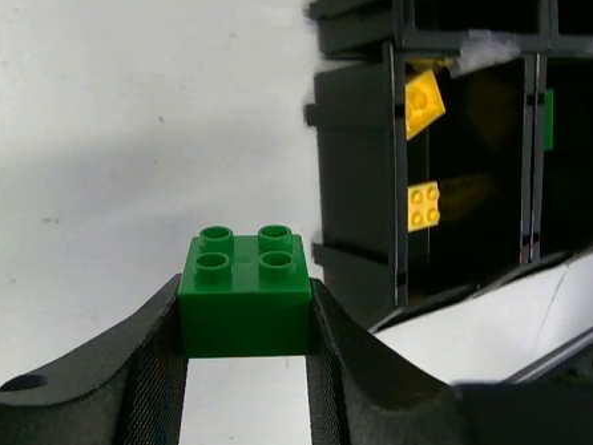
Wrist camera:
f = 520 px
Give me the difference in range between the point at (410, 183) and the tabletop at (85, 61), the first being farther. 12.9cm.
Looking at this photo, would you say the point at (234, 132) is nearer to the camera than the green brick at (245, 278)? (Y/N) N.
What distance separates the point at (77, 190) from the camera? 25.5cm.
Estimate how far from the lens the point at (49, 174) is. 24.7cm.
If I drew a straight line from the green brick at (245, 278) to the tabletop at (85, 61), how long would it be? 17.6cm.
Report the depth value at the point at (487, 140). 35.1cm.
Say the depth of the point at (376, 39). 26.7cm.
